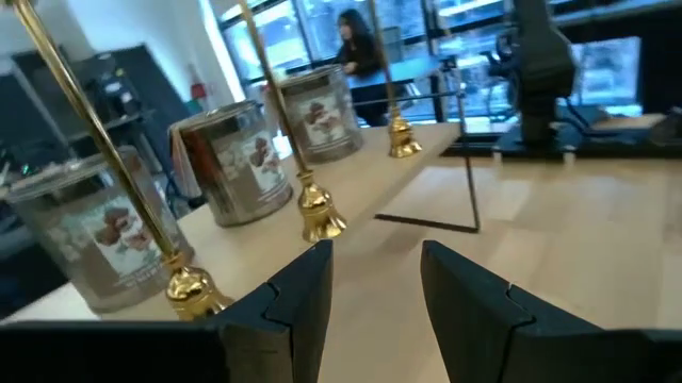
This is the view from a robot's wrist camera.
How far away from the viewer does the spot at pixel x=609, y=209 sit? Report lengths in cm. Just the number.
40.9
Quick one: the spot at pixel x=9, y=126 nearer the lens than the spot at pixel x=432, y=197? Return a boolean.
False
Measure how far the spot at pixel x=9, y=126 and the spot at pixel x=478, y=137 are from each other. Report lengths in cm. Just the number.
336.5
Check whether the distance from the camera to the spot at pixel x=310, y=242 exceeds 40 cm. Return a boolean.
False
